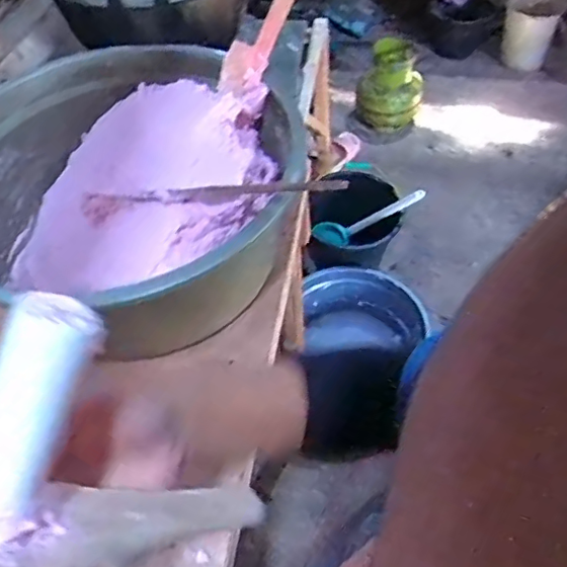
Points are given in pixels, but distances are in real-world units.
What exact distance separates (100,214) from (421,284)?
1.171 meters

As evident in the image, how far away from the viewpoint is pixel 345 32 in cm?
231.9

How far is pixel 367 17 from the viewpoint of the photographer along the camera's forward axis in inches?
88.44

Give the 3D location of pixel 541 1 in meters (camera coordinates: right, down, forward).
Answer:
(0.732, -0.801, 1.649)

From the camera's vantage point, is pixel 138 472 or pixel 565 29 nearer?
pixel 138 472

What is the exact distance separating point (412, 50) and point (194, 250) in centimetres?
157.3

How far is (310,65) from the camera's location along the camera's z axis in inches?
56.43

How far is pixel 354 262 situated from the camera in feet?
5.519

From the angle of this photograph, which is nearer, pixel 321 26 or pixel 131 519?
pixel 131 519

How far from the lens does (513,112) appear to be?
5.888ft

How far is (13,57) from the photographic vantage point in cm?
122.4

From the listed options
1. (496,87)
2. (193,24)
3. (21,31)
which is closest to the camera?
(193,24)

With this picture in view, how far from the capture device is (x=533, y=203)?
5.388ft

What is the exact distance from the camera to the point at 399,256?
5.443 feet

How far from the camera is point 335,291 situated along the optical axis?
1.546 m

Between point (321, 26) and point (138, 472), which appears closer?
point (138, 472)

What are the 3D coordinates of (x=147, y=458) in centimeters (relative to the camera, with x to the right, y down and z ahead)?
(-7.8, 10.0, 33.3)

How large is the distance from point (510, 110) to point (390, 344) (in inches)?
33.28

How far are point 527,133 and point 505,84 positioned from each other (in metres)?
0.184

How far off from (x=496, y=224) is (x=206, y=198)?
4.172 feet

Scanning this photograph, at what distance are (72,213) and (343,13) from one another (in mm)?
1918

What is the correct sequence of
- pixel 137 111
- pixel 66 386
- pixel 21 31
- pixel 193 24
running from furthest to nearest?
pixel 21 31 > pixel 193 24 > pixel 137 111 > pixel 66 386

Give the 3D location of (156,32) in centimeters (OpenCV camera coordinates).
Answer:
(-23.6, -46.6, 107.8)
